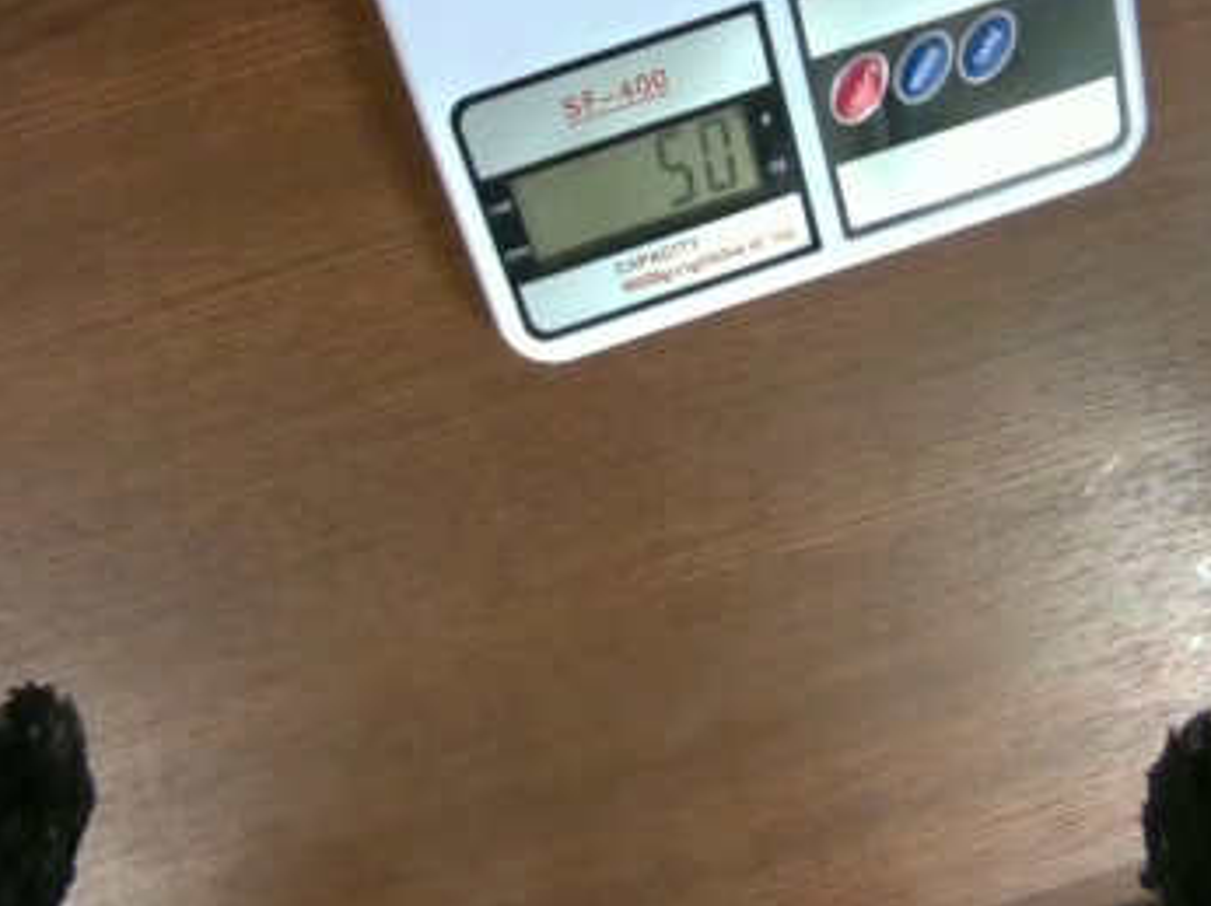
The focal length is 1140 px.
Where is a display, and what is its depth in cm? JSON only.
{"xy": [673, 173], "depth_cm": 24.4}
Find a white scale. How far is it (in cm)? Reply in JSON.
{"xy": [757, 5], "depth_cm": 23.3}
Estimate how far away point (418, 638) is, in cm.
28.7
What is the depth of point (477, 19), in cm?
22.7
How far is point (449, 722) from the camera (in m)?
0.294
